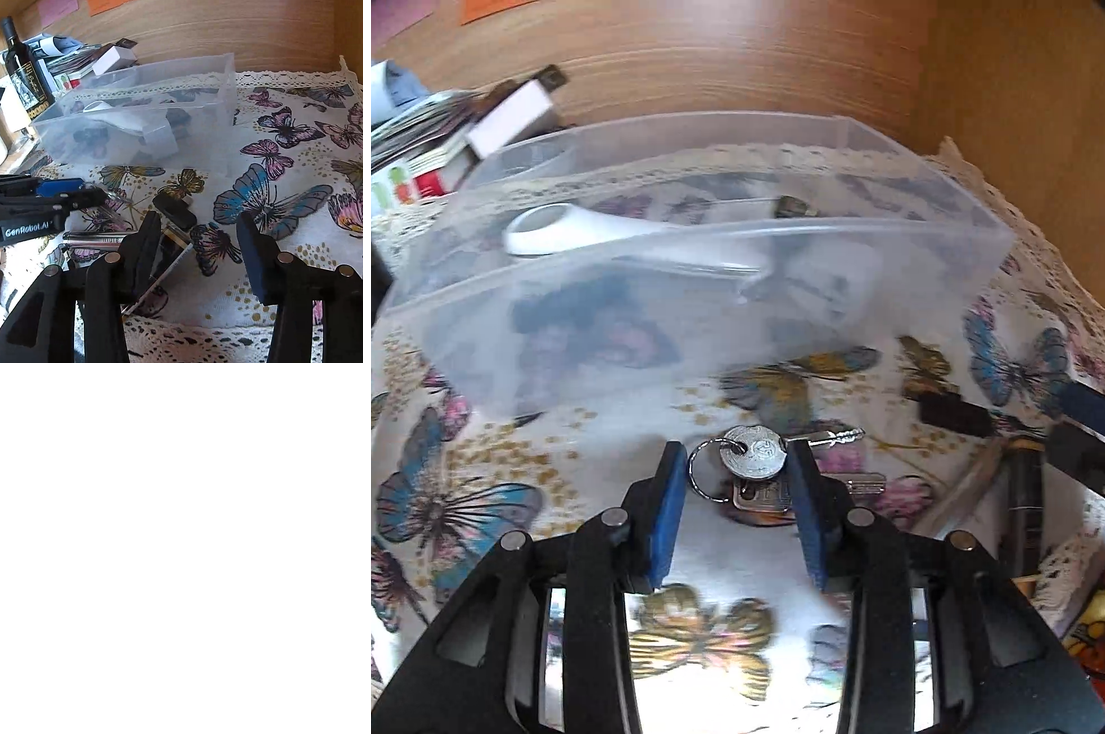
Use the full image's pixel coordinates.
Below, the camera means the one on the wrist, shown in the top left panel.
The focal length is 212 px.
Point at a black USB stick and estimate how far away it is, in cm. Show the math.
Position in the image: (175, 210)
Endpoints: (168, 219), (184, 201)
Apparent size = sqrt((184 - 168)**2 + (219 - 201)**2) = 24 px
Actual size ~ 2.1 cm
Depth = focal length * actual size / apparent size = 212 * 2.1 / 24 = 18.6 cm
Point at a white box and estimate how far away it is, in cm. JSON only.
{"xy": [111, 61], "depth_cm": 36.4}
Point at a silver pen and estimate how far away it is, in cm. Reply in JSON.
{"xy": [97, 239], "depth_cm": 14.9}
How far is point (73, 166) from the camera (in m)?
0.24
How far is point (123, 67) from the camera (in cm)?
39.8
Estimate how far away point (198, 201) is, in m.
0.18
